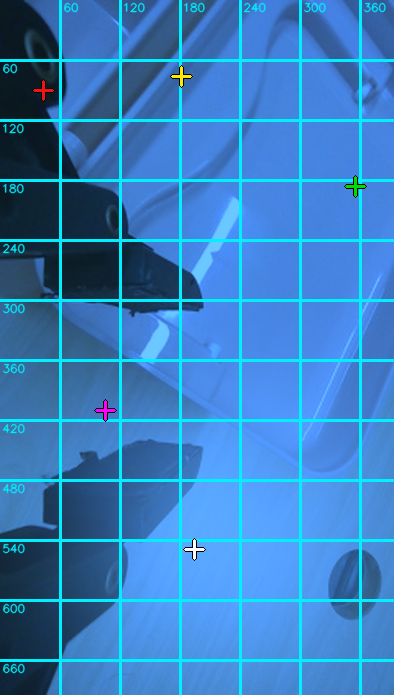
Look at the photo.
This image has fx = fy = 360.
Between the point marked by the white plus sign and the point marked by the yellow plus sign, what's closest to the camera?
The point marked by the yellow plus sign
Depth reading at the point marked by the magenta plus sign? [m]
0.227 m
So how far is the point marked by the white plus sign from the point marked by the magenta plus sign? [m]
0.111 m
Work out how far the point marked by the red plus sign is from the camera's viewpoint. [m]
0.054 m
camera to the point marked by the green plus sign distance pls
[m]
0.194 m
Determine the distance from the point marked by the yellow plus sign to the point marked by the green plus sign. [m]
0.110 m
